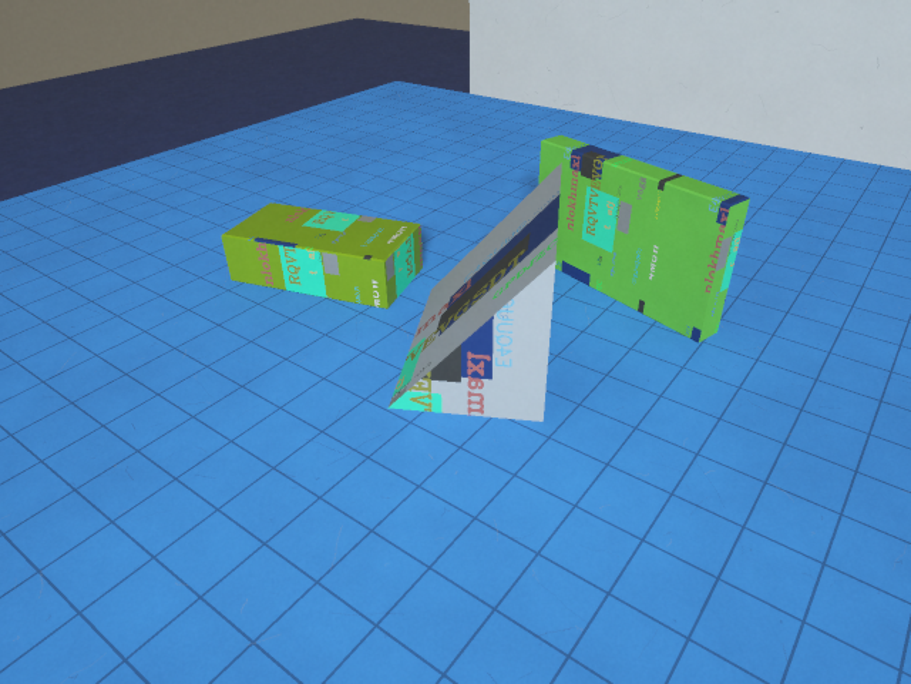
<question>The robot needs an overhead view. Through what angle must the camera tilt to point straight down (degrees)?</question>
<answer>56°</answer>
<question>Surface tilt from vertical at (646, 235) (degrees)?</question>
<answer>0°</answer>
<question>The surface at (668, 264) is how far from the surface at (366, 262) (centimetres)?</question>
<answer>13.8 cm</answer>
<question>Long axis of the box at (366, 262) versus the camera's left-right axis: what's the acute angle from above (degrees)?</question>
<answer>20°</answer>
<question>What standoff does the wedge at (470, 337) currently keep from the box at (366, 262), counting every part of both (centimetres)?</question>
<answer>1.3 cm</answer>
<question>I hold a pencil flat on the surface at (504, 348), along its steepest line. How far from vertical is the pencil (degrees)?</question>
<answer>0°</answer>
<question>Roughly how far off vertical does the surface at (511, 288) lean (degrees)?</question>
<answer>42°</answer>
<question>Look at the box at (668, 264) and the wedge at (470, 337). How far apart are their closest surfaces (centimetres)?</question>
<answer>2.2 cm</answer>
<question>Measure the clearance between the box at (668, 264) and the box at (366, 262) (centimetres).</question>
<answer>6.2 cm</answer>
